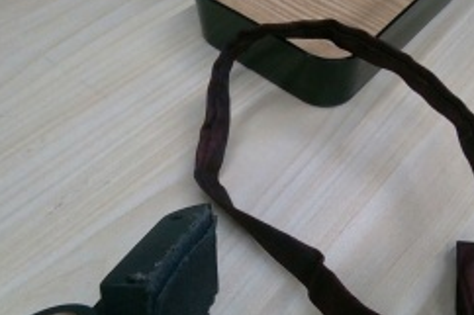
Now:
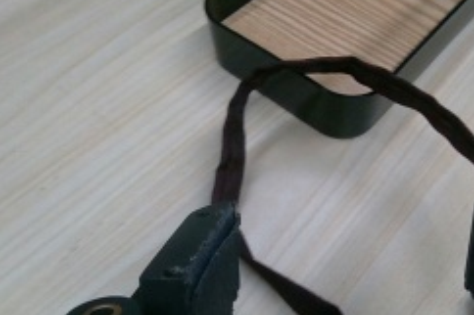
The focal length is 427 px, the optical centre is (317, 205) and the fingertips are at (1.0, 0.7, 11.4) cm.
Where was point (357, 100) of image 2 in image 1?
[339, 69]
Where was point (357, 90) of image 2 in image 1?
[338, 54]
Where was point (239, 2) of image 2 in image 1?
out of view
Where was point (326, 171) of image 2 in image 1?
[308, 136]
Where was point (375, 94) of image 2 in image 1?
[356, 59]
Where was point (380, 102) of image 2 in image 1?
[362, 72]
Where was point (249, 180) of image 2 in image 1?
[234, 144]
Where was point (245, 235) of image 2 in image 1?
[229, 194]
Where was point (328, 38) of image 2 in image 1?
[310, 15]
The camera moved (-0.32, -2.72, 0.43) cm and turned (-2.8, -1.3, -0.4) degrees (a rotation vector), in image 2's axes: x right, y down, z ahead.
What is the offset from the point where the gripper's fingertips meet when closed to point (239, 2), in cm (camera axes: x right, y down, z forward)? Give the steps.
Match in image 1: out of view, so can't triangulate
Estimated depth ≈ 22.4 cm
Right of the camera = (x - centre x) * depth / focal length = (239 - 317) * 22.4 / 427 = -4.1 cm
Down from the camera = (y - centre y) * depth / focal length = (2 - 205) * 22.4 / 427 = -10.6 cm
Offset = (right, down, depth) - fingertips = (-4.1, -10.6, 22.4) - (1.0, 0.7, 11.4) = (-5.1, -11.3, 11.0) cm
Between the fingers? no
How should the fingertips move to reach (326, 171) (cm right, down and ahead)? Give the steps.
Match in image 1: (308, 136)
Lens distortion: small
With the camera's turn undone = (308, 136) rotated by (2.8, 1.3, 0.4) degrees = (318, 114)
Disparity in y = 114 - 171 = -57 px
Pixels from centre = 114 - 205 = -91 px
Depth = (focal length * move down - pixels from centre * move ahead) / disparity = (427 * (-2.72) - (-91) * 0.43) / (-57) = (-1161.44 - (-39.13)) / (-57) = -1122.31 / (-57) = 19.7 cm
Right of the camera = (x - centre x) * depth / focal length = (326 - 317) * 19.7 / 427 = 0.4 cm
Down from the camera = (y - centre y) * depth / focal length = (171 - 205) * 19.7 / 427 = -1.6 cm
Offset = (right, down, depth) - fingertips = (0.4, -1.6, 19.7) - (1.0, 0.7, 11.4) = (-0.6, -2.3, 8.3) cm
Between the fingers? no
